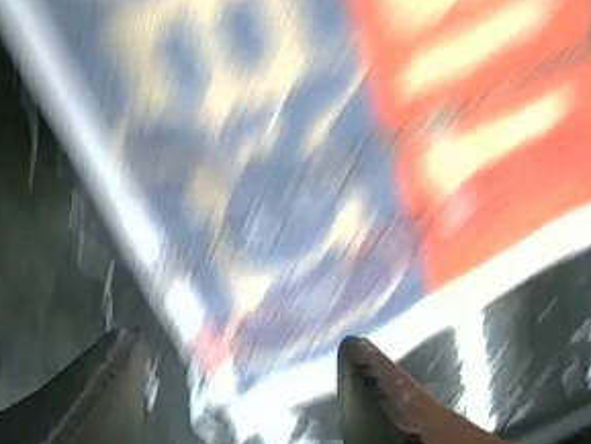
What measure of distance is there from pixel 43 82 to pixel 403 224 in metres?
0.097

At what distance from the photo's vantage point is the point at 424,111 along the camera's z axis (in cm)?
19.6

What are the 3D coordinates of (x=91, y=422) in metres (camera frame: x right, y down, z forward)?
(-0.027, 0.026, 0.102)

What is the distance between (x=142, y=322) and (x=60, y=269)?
0.090 ft

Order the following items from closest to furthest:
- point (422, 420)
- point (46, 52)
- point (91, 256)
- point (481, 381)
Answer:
point (422, 420)
point (46, 52)
point (91, 256)
point (481, 381)

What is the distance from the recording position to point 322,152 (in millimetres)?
191

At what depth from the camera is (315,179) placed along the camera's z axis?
0.194m

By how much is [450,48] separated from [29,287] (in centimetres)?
11.4

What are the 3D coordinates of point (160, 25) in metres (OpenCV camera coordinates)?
(-0.028, -0.041, 0.167)

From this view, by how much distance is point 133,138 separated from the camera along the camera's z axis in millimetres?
178

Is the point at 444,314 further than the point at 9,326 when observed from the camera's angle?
Yes

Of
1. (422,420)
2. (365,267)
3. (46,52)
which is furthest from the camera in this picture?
(365,267)

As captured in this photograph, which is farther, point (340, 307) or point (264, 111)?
point (340, 307)

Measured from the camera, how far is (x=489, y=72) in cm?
19.7

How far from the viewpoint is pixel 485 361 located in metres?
0.263

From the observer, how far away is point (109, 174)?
18.0 centimetres

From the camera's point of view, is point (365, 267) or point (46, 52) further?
point (365, 267)

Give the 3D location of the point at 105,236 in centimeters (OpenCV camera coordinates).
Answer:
(-4.5, 0.3, 18.8)

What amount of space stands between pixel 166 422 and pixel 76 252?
6.3cm

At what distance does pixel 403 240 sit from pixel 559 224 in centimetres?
5.1

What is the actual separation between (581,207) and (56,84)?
0.149 metres

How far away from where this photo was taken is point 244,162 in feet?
0.622

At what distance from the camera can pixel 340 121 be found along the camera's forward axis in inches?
7.44
